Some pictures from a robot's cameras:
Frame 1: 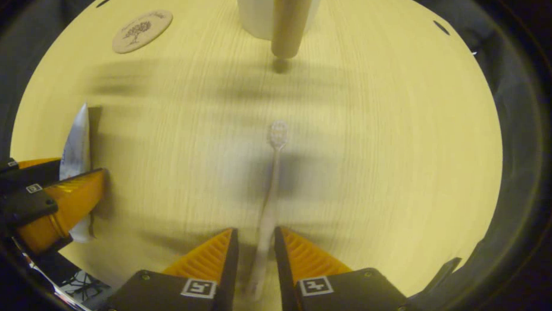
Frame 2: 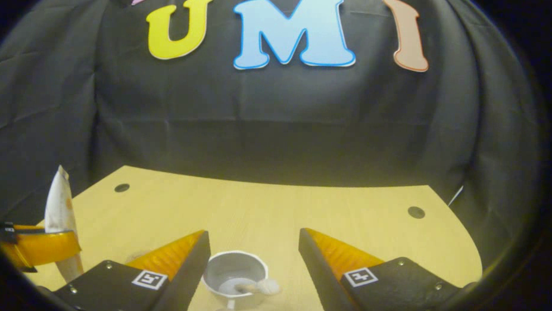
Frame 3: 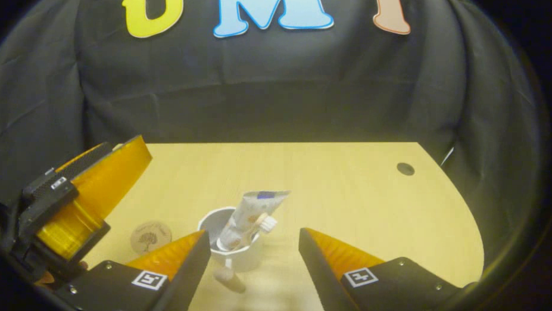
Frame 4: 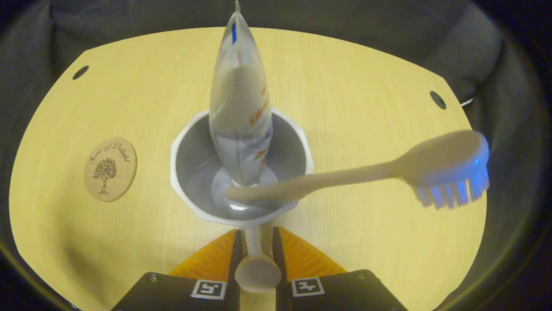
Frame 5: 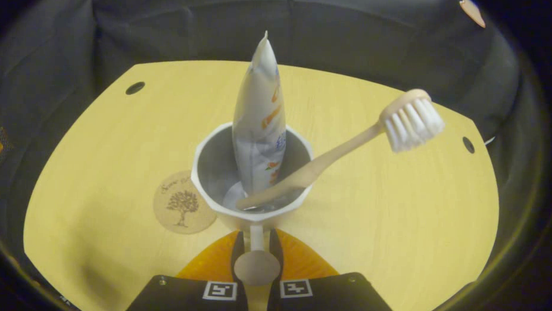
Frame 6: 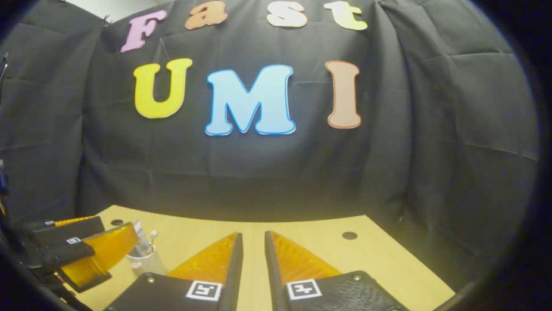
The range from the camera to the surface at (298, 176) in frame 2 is 21.7 in.
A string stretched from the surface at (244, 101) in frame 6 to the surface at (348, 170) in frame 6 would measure 18.7 in.
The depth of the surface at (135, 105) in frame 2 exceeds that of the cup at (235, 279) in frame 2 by 13.8 in.
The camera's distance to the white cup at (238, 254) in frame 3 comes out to 7.0 in.
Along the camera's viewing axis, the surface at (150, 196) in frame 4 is 6.3 in out.
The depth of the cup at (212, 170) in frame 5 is 5.5 in.
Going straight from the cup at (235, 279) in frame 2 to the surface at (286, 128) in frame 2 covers 16.4 in.
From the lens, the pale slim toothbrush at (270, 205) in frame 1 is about 5.4 in away.
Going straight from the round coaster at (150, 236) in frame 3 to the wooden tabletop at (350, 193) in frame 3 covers 15.1 in.
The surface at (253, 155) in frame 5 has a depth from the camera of 4.6 in.
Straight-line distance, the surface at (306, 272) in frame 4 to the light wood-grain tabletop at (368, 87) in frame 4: 11.3 in.
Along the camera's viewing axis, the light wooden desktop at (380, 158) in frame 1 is 5.9 in out.
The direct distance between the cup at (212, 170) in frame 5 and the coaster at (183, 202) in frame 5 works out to 4.3 in.
